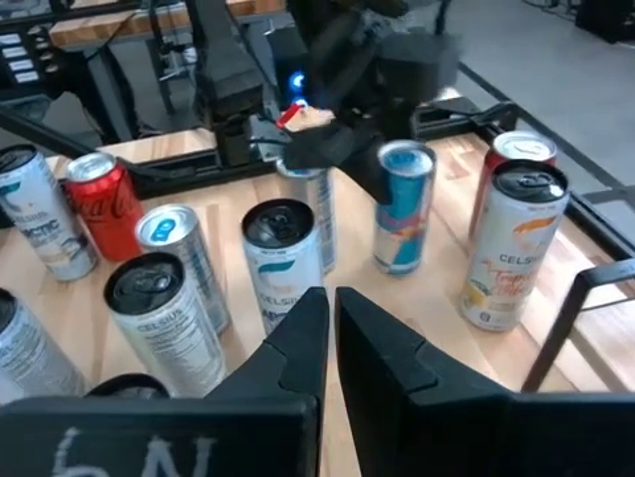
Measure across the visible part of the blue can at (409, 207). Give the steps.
Physical span ≈ 4.8 cm
Opposite edges: (376, 206), (429, 209)
Span in the image = √((429 − 376)² + (209 − 206)²) = 53 px
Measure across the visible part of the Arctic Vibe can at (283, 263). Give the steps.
Physical span ≈ 5.1 cm
Opposite edges: (251, 272), (319, 255)
Span in the image = √((319 − 251)² + (272 − 255)²) = 70 px
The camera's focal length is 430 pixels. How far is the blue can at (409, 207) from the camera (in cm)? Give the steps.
Distance from the camera = focal length × physical span / span in the image = 430 × 4.8 / 53 = 38.9 cm
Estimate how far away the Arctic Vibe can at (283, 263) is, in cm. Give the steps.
Distance from the camera = focal length × physical span / span in the image = 430 × 5.1 / 70 = 31.3 cm
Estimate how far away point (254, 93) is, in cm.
55.0
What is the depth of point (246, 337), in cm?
42.6
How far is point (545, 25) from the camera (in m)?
3.166
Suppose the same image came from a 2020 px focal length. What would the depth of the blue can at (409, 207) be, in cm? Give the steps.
Distance from the camera = focal length × physical span / span in the image = 2020 × 4.8 / 53 = 182.9 cm
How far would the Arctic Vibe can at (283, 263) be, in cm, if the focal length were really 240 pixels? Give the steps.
Distance from the camera = focal length × physical span / span in the image = 240 × 5.1 / 70 = 17.5 cm
